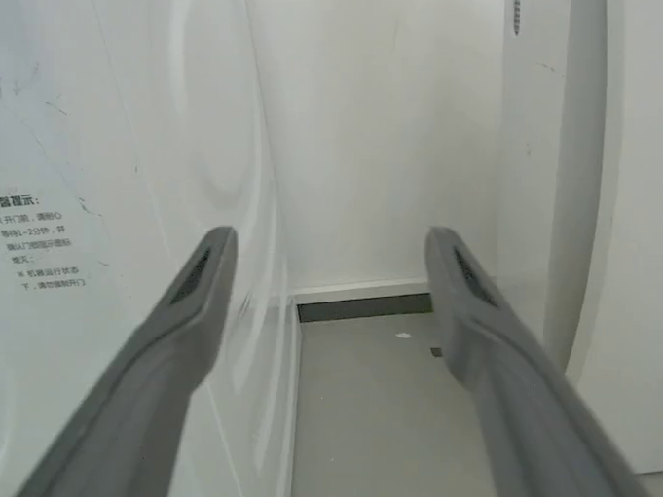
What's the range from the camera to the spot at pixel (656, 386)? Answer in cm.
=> Looks like 48.1 centimeters.
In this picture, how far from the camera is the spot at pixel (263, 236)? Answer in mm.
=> Roughly 569 millimeters.
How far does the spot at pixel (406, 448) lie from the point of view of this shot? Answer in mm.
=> It's roughly 648 millimeters from the lens.
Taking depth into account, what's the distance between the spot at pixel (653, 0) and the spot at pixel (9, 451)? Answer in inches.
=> Just about 19.2 inches.
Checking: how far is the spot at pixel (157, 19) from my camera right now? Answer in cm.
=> Estimated at 28.1 centimeters.
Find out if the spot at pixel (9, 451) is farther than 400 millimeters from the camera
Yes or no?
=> No
